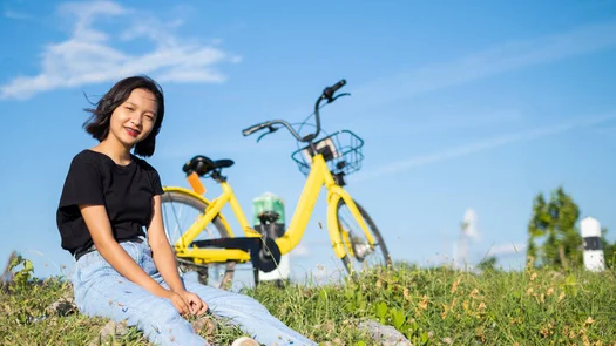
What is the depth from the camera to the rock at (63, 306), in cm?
408.2
